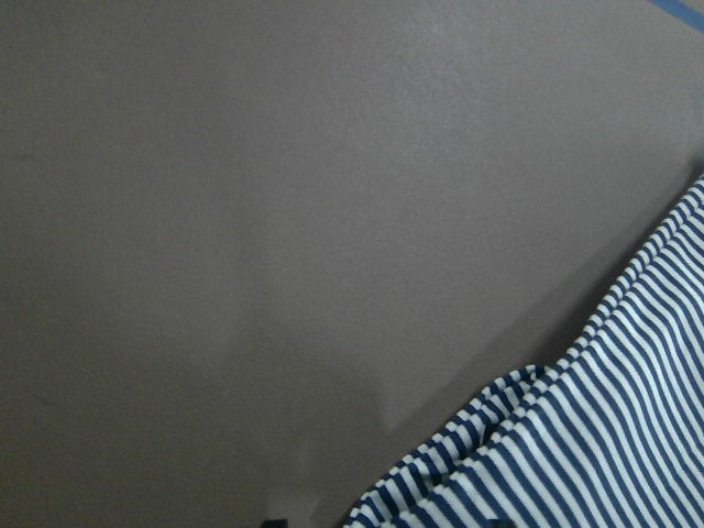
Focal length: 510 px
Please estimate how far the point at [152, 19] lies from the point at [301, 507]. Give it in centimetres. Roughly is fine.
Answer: 16
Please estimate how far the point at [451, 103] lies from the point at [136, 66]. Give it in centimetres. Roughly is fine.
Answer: 11
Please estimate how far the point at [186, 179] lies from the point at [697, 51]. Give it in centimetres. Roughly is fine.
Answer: 25
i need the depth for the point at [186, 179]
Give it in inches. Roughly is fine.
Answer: 6
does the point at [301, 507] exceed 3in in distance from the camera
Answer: Yes
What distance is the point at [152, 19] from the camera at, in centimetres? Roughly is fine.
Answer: 16
